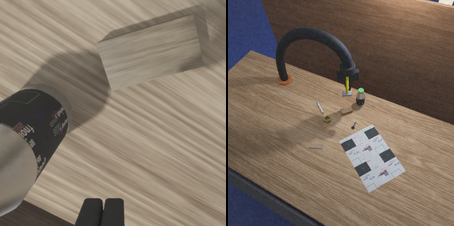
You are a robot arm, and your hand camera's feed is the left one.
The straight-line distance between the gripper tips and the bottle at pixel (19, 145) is 0.063 m.
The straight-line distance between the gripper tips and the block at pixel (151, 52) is 0.109 m.
